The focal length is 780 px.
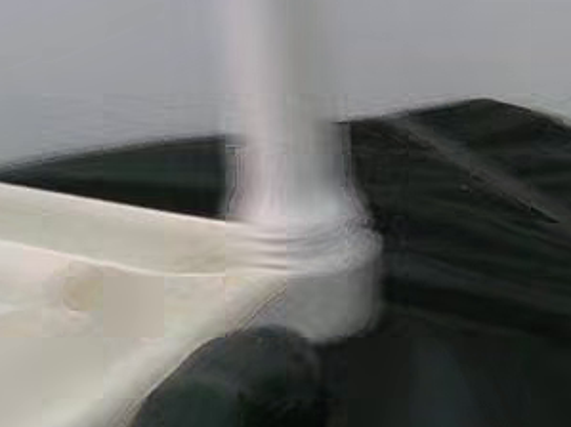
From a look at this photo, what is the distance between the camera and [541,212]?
387 millimetres

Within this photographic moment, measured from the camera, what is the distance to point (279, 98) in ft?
0.812

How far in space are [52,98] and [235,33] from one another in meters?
0.263

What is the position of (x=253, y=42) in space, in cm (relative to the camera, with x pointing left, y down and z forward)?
(0.9, -5.0, 24.6)

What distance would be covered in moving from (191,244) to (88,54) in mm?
238

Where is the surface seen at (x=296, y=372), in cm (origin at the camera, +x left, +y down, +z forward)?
(-0.1, 1.7, 8.4)

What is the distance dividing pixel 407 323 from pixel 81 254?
12.2 centimetres

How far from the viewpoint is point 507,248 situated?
345 mm

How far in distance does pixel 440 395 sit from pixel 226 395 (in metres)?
0.180

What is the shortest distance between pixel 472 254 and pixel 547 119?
0.240 meters

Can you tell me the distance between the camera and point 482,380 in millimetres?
247

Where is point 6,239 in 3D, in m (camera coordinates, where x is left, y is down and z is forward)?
(0.104, 0.011, 0.318)

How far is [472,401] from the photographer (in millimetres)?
236

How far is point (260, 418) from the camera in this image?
7.3 centimetres

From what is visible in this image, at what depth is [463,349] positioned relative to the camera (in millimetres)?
266

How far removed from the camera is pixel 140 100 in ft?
1.628

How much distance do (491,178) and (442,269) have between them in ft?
0.414

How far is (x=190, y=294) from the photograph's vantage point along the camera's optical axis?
9.91 inches
